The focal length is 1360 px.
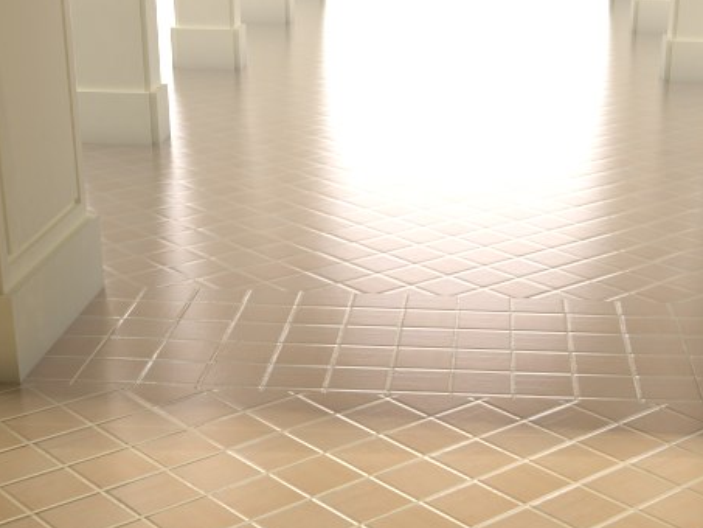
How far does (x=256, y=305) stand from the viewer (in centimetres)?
763

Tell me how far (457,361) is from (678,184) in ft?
13.8

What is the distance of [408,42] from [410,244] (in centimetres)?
889

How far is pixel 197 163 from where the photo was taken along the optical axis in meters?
10.9

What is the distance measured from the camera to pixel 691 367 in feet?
22.0

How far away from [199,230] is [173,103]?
449 cm

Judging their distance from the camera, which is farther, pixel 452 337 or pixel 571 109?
pixel 571 109

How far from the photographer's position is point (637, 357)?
6827 millimetres

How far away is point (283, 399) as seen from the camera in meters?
6.33

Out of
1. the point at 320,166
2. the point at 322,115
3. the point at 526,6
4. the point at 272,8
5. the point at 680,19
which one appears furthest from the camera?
the point at 526,6

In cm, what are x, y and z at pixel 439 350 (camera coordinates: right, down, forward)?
(45, 44, 695)

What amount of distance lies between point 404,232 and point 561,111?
4542mm

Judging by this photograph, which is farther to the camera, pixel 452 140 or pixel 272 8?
pixel 272 8

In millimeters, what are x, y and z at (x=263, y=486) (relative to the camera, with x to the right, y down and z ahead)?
(-358, 900, 5466)

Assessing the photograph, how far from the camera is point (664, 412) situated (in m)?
6.16

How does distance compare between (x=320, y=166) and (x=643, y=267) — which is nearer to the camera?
(x=643, y=267)

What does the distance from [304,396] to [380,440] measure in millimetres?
606

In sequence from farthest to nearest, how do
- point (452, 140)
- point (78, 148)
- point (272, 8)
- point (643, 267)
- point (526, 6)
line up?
1. point (526, 6)
2. point (272, 8)
3. point (452, 140)
4. point (643, 267)
5. point (78, 148)

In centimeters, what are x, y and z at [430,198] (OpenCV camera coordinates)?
(58, -47, 992)

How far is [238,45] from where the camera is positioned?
1518 centimetres

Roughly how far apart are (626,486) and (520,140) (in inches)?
263

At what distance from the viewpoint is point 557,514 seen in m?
5.20

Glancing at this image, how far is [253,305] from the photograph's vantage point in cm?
763
